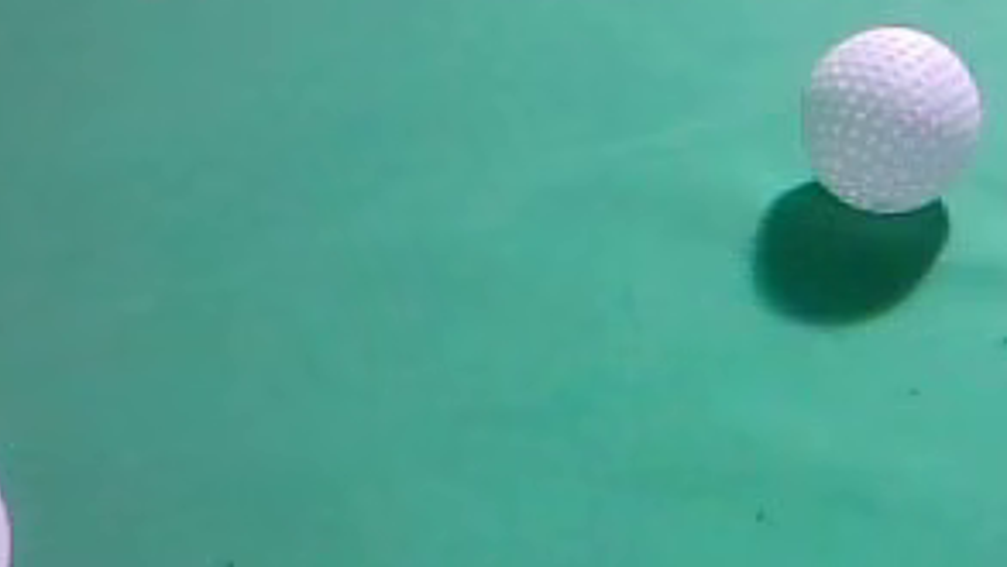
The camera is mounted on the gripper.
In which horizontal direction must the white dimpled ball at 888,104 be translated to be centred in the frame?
left
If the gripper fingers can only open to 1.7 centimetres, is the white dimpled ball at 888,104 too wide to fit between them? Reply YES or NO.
YES
